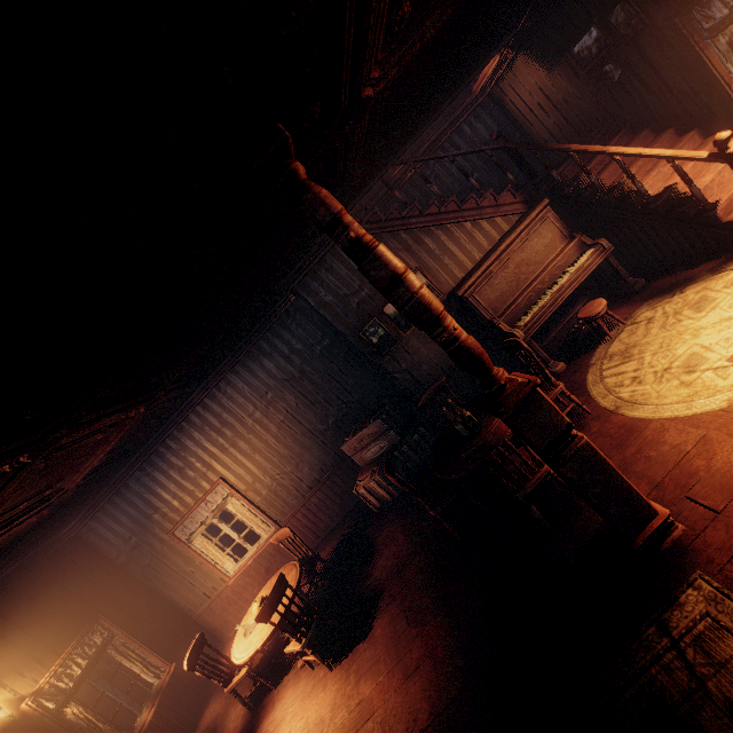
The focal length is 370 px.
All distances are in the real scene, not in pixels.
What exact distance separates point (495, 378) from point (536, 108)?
21.7 feet

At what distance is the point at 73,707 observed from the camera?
5.14 m

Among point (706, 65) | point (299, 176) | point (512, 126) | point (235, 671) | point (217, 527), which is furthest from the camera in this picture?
point (217, 527)

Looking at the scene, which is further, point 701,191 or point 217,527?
point 217,527

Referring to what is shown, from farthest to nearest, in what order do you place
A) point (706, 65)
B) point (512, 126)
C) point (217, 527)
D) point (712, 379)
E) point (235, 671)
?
point (217, 527)
point (512, 126)
point (235, 671)
point (706, 65)
point (712, 379)

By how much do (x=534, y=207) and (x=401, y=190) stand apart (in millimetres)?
2609

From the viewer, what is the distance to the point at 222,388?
7.25 m

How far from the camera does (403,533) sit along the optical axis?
18.1ft

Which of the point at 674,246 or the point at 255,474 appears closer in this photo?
the point at 674,246

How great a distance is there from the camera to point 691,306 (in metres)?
4.29

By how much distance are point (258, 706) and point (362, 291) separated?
629 centimetres

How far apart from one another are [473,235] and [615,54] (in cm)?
289

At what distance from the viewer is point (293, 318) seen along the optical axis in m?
7.25

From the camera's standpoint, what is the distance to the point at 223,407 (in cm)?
729

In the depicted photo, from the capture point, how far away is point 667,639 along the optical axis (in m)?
2.31

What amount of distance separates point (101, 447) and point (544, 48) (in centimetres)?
859

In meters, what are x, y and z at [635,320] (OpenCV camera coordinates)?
(3.60, -0.62, 4.91)

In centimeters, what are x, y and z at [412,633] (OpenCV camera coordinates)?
(50, 290, 397)

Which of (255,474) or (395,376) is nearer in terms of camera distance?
(395,376)

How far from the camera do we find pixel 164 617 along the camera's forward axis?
722cm

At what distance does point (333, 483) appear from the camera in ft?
25.0

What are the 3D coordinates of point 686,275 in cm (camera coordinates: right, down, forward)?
(418, -119, 479)

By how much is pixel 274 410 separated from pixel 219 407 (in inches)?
42.2
